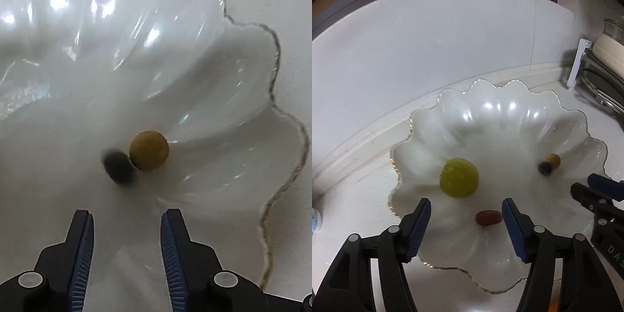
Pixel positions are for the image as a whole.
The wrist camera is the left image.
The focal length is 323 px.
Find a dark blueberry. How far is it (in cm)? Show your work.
Pixel: (119, 166)
Edges: (109, 150), (129, 184)
Apparent size = √((129 - 109)² + (184 - 150)²) = 39 px
Real size ≈ 2.5 cm
Distance from the camera = focal length · real size / apparent size = 323 · 2.5 / 39 = 20.7 cm
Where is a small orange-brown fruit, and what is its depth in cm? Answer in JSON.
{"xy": [149, 149], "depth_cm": 18.0}
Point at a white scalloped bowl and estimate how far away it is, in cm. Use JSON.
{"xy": [70, 24], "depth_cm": 23.6}
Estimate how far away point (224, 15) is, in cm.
17.8
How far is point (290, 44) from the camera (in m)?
0.24
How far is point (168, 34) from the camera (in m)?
0.21
